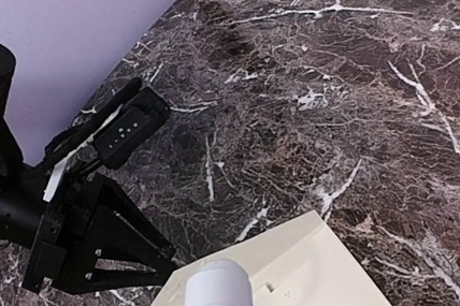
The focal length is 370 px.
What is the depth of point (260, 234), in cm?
31.2
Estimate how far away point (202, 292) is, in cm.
9.6
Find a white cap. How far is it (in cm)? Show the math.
Position in the image: (221, 288)
Edge pixels: (186, 289), (250, 289)
Span in pixels = 250 − 186 = 64 px
Physical span ≈ 1.8 cm
Depth = focal length × physical span ÷ span in pixels = 370 × 1.8 ÷ 64 = 10.4 cm
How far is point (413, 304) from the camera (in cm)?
22.4
